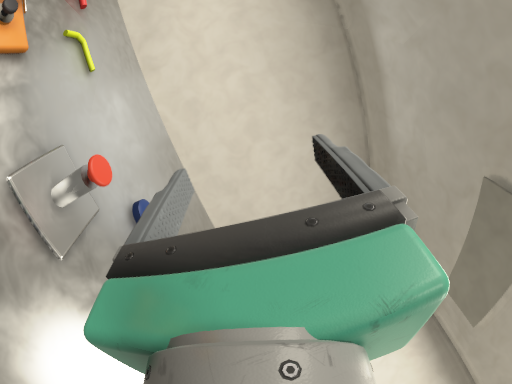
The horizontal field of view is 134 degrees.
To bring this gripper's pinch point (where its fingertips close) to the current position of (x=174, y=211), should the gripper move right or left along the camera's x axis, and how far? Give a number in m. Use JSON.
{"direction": "left", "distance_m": 0.052}

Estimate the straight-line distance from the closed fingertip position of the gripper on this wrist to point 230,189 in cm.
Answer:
349.2

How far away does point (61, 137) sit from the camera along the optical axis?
269 millimetres

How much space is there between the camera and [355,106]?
321.4cm

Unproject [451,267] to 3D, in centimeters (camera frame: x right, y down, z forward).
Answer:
(263.1, 101.6, 197.9)

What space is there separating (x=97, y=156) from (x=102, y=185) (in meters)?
0.04

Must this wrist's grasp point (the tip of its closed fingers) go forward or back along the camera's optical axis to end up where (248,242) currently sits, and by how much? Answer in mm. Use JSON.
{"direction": "back", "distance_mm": 116}

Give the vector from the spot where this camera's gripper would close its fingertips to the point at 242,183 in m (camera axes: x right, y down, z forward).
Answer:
(-0.220, -0.117, 3.443)

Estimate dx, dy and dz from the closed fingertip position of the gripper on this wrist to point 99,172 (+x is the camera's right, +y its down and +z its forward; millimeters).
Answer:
(-190, 0, 39)

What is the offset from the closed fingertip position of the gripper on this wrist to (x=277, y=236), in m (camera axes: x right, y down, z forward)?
(0.012, 0.038, -0.117)

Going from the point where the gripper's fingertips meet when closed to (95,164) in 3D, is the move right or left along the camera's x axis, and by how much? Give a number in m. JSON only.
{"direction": "left", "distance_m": 0.194}

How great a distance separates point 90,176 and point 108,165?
0.04 m

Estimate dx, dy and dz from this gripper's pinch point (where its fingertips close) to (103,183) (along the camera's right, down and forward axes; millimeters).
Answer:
(-186, 13, 43)

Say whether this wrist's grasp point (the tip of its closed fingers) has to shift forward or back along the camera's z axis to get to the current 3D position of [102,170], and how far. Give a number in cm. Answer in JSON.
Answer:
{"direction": "forward", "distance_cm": 4.6}

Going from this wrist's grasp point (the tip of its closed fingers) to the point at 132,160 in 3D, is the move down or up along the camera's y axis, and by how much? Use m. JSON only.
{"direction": "up", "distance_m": 0.060}

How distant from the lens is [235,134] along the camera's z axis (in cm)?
323.7

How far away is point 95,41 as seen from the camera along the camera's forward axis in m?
0.39

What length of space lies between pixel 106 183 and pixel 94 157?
37mm

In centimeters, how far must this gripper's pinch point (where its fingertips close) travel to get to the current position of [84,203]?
30.6

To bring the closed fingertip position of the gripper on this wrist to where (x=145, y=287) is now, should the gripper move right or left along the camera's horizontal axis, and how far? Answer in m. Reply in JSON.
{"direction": "left", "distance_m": 0.030}
